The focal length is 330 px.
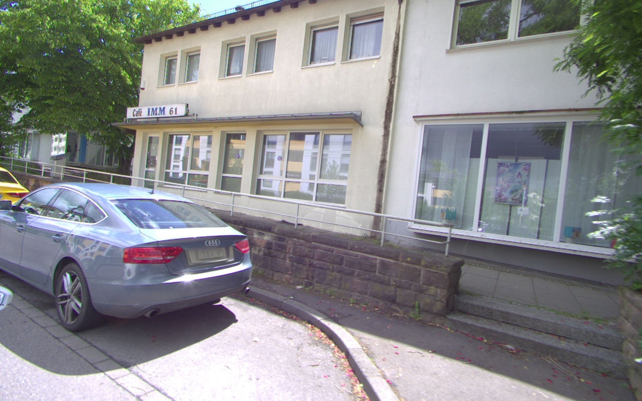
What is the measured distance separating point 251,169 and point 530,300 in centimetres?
810

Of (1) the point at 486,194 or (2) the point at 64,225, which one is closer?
(2) the point at 64,225

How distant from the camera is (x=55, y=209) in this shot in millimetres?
3870

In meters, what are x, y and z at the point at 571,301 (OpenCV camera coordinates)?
(3.57, 1.27, 4.72)

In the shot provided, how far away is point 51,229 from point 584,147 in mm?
8479

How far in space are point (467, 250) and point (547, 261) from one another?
146cm

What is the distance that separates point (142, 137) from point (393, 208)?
10883 millimetres

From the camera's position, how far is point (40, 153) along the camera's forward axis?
26646mm

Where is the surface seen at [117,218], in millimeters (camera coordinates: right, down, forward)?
(-2029, 84, 3268)

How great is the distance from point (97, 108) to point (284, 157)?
35.6ft

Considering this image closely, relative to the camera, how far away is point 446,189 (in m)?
7.51

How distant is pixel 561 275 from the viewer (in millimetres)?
6370

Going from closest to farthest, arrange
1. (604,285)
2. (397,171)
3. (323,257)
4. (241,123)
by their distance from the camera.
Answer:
(323,257) < (604,285) < (397,171) < (241,123)

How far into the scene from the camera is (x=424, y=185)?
7.78m

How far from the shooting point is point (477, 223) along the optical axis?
669 cm

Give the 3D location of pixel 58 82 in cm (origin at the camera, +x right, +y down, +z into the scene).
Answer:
(-1193, -554, 1491)

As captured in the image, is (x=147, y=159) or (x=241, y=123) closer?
(x=241, y=123)

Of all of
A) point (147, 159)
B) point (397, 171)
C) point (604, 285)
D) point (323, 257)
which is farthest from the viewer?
point (147, 159)

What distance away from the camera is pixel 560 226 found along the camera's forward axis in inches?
236

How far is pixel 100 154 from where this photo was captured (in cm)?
2755

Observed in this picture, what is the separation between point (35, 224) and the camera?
147 inches

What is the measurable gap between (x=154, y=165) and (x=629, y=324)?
14.2m

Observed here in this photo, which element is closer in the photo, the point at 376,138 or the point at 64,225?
the point at 64,225
